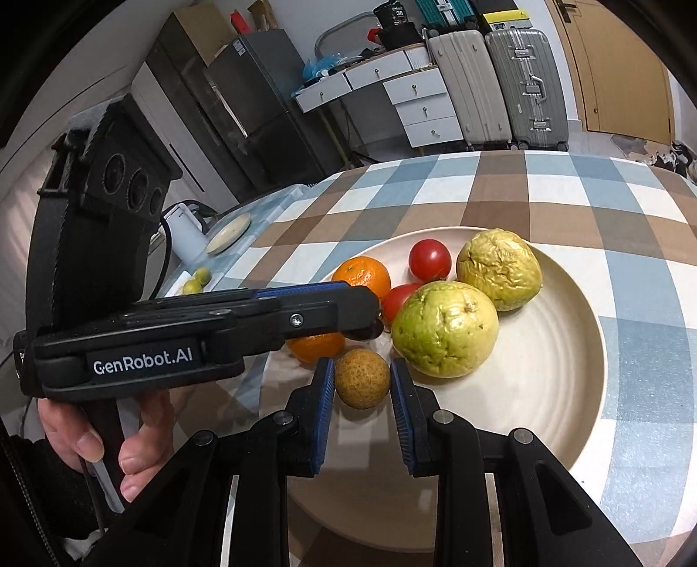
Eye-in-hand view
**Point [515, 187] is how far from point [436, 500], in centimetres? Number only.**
28.5

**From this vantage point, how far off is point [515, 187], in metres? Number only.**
0.231

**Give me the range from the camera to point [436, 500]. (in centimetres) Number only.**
9.6

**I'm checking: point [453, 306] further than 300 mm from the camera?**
no

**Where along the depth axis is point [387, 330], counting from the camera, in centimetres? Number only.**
17.6

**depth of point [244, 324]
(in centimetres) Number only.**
8.5

